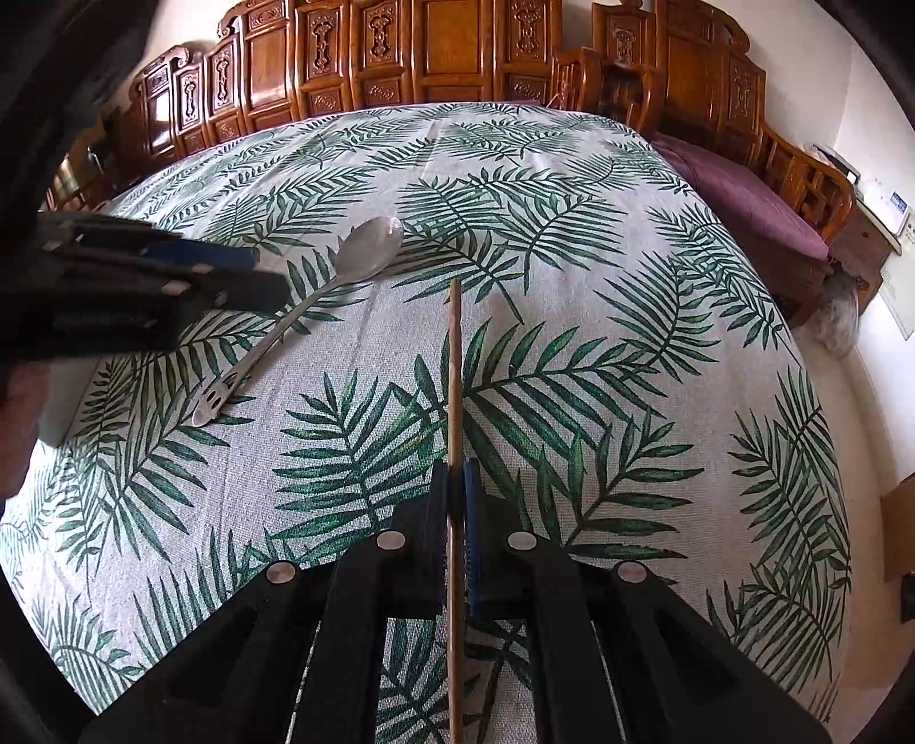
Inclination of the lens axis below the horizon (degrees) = 55
